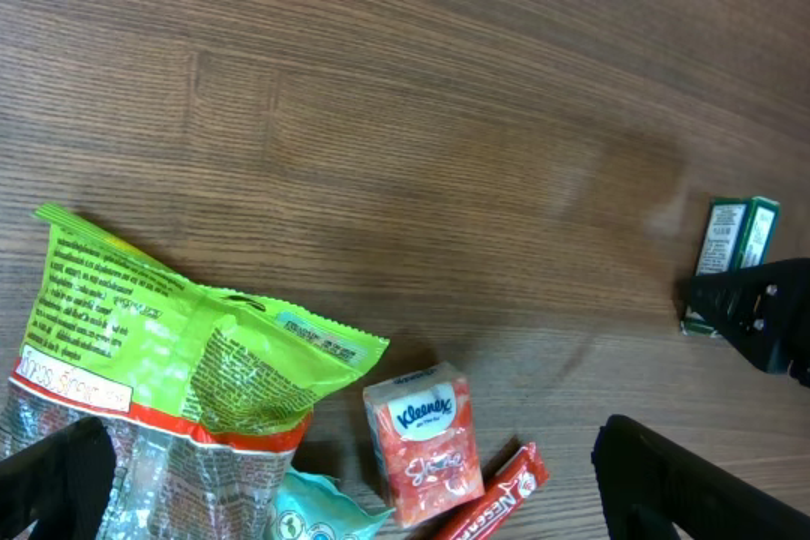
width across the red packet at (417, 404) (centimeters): 5.2
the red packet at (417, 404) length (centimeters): 7.5
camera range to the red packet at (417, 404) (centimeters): 24.3
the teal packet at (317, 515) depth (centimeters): 23.2
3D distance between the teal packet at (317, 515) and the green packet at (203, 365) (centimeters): 10.1
